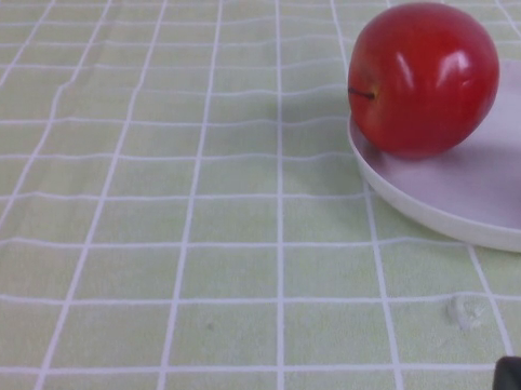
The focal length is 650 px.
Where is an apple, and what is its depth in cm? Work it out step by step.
Location: (424, 76)
Edge pixels: (350, 63), (494, 98)
Span in pixels = sqrt((494 - 350)^2 + (98 - 63)^2) = 148 px
Physical span: about 7.9 cm
Distance = focal length * physical span / span in pixels = 650 * 7.9 / 148 = 34.7 cm
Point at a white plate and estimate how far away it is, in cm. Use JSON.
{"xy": [483, 184], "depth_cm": 36.2}
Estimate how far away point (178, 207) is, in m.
0.347
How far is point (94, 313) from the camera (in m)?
0.289
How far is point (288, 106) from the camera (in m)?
0.427
